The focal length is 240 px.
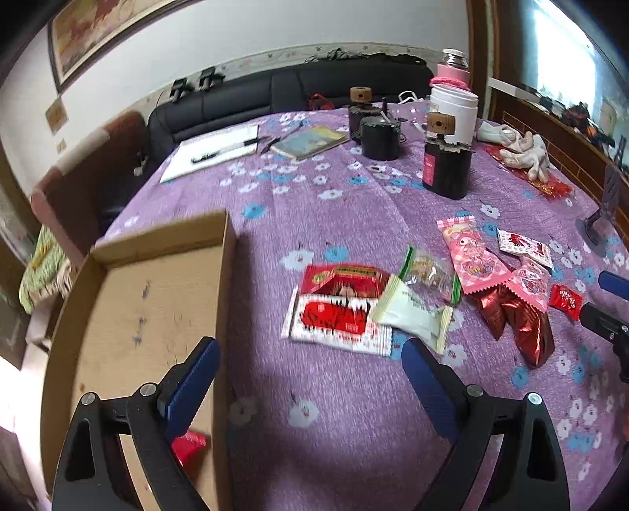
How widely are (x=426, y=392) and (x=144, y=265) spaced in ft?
0.92

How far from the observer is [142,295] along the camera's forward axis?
7.74 inches

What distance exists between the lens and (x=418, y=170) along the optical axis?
0.924 feet

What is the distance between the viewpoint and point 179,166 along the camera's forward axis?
37.9 centimetres

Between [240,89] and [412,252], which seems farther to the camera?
[240,89]

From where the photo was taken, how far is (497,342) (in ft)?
0.44

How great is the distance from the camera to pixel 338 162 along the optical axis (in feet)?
1.02

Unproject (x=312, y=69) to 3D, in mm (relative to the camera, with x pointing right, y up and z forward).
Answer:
(8, 1113, 991)

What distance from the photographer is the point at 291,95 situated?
3.396 ft

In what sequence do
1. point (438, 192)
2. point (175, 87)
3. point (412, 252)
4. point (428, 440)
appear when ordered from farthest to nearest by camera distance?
point (175, 87), point (438, 192), point (412, 252), point (428, 440)

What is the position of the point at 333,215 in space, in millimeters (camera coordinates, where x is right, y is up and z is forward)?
(23, 54, 232)

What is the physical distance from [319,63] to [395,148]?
1241 millimetres

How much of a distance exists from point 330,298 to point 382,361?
55mm

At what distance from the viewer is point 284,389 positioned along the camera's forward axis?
0.14 meters

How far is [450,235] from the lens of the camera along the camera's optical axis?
18.6 cm

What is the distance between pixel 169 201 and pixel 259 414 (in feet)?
1.03

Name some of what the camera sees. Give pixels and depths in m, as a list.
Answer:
- cardboard box [157, 244]: 0.218 m

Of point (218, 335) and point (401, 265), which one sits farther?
point (401, 265)
